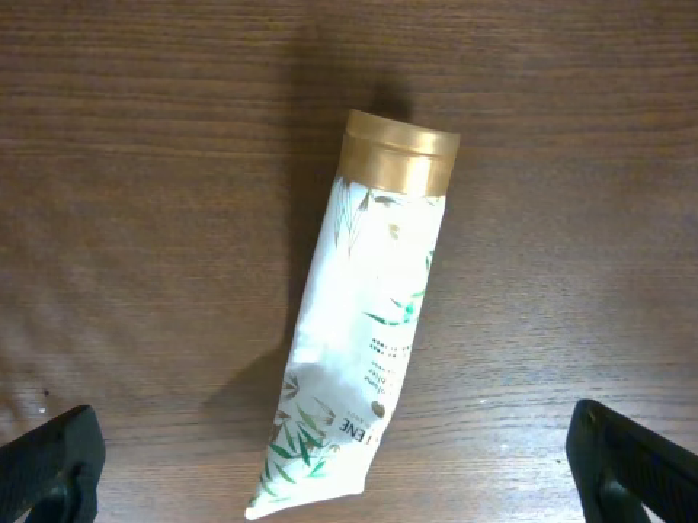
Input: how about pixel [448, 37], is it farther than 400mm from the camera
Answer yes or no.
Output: No
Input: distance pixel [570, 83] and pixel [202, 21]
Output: 171mm
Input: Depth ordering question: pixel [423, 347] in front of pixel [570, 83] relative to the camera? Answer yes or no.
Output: No
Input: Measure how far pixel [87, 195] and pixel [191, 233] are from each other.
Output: 51mm
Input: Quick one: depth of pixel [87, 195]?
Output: 222mm
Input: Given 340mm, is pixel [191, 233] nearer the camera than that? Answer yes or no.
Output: Yes
